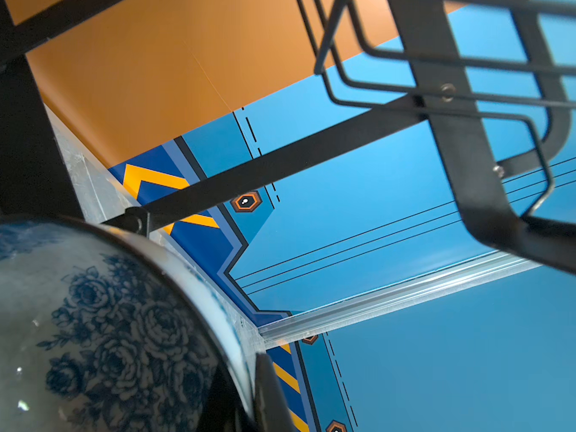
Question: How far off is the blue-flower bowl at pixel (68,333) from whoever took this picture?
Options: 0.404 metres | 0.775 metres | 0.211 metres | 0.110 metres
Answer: 0.110 metres

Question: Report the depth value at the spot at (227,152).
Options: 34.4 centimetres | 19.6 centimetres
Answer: 34.4 centimetres

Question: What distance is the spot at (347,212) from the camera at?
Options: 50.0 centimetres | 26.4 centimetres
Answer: 50.0 centimetres

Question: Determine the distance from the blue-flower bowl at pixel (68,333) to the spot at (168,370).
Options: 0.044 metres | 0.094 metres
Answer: 0.044 metres

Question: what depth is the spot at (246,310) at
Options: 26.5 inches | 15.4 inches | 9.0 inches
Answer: 26.5 inches

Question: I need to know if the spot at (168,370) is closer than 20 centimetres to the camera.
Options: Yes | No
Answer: Yes

